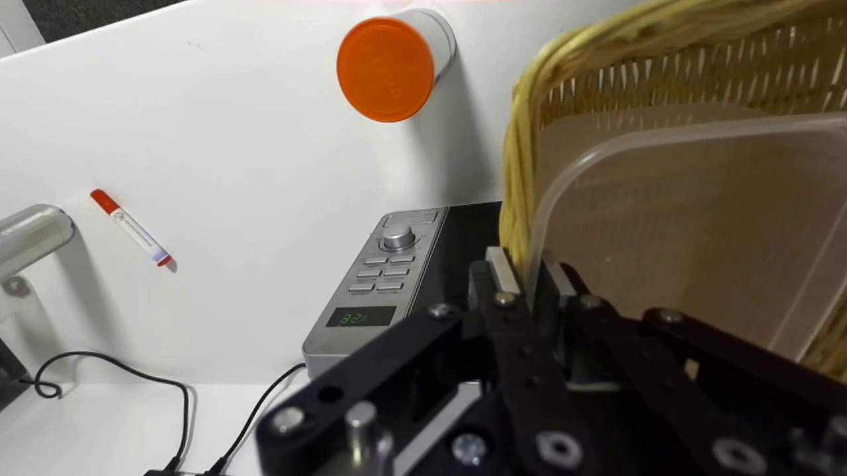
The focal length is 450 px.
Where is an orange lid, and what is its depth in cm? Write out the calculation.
Pixel: (384, 67)
Edges: (337, 69), (433, 69)
Apparent size = 433 − 337 = 96 px
True size ≈ 7.5 cm
Distance from the camera = focal length × true size / apparent size = 450 × 7.5 / 96 = 35.2 cm
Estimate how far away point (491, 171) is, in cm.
49.8
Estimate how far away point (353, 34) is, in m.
0.33
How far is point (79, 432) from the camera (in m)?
0.80
